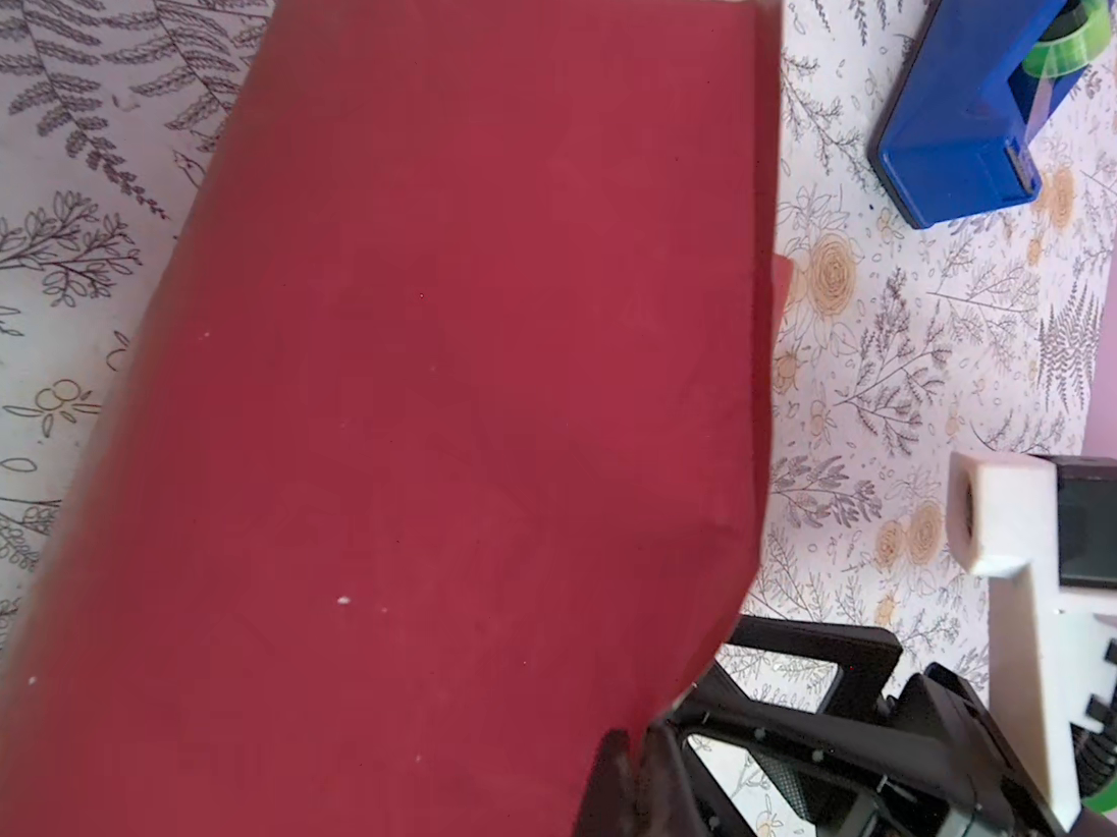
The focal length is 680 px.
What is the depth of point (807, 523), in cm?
35.8
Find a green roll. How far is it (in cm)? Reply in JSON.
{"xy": [1065, 35], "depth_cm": 33.7}
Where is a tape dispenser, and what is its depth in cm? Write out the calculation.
Location: (996, 62)
Endpoints: (924, 27), (1071, 90)
Span in the image = √((1071 - 924)² + (90 - 27)²) = 160 px
Physical span ≈ 8.0 cm
Distance from the camera = focal length · physical span / span in the image = 680 · 8.0 / 160 = 34.0 cm
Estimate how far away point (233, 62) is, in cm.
18.2
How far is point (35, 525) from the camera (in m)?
0.167
